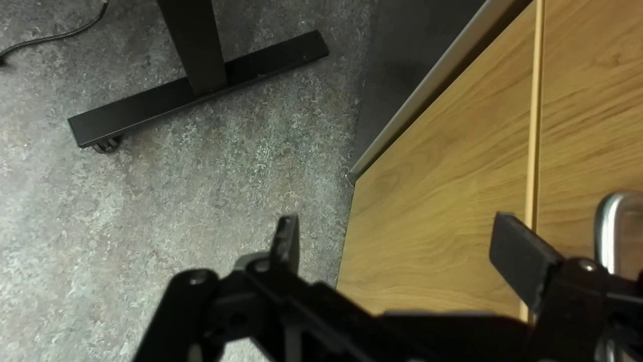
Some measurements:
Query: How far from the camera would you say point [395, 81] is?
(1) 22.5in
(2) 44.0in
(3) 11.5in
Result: 1
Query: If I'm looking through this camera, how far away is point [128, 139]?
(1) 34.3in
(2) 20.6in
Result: 1
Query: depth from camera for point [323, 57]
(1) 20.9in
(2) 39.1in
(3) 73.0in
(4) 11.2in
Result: 2
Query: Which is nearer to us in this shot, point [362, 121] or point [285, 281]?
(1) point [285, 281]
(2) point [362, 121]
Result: 1
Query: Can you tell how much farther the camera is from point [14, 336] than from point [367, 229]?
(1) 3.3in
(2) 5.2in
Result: 2
